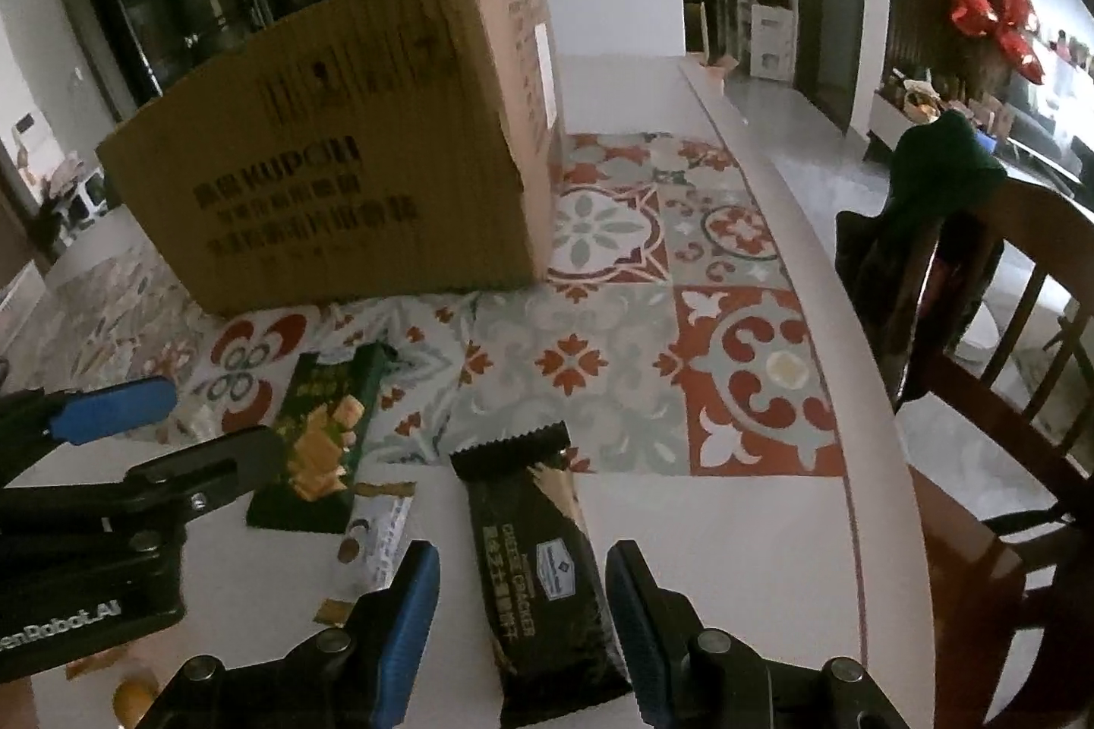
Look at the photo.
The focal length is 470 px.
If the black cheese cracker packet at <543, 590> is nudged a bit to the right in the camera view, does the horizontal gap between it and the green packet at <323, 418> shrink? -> No.
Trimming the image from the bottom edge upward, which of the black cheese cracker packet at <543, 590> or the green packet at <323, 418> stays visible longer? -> The green packet.
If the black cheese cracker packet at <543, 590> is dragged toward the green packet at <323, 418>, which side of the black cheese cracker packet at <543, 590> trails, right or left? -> Right.
